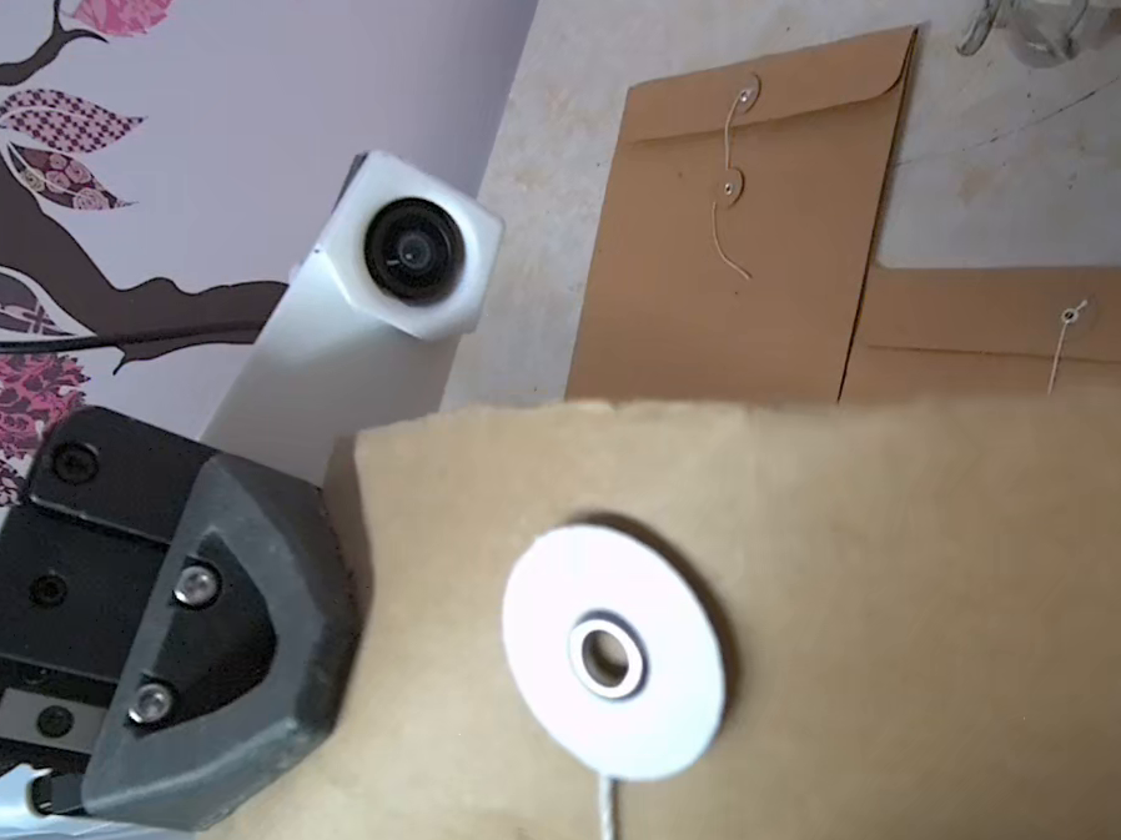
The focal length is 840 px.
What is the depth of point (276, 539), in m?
0.129
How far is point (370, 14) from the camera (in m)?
0.718
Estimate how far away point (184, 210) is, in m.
0.675
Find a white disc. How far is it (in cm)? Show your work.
Location: (612, 644)
Edge pixels: (519, 559), (707, 746)
Apparent size = sqrt((707 - 519)^2 + (746 - 559)^2) = 265 px
Actual size: about 2.6 cm
Depth = focal length * actual size / apparent size = 840 * 2.6 / 265 = 8.2 cm
